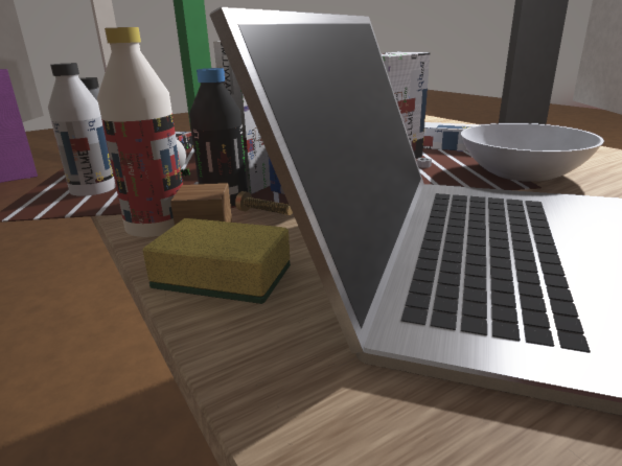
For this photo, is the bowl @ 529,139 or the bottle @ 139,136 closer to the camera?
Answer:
bottle
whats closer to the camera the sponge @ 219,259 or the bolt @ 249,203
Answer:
sponge
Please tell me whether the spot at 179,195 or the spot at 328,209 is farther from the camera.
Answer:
spot at 179,195
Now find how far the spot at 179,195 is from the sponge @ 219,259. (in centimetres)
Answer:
12.8
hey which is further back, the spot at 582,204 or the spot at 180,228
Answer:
spot at 582,204
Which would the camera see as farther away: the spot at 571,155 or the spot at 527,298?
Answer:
spot at 571,155
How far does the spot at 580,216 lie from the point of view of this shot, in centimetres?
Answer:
45.6
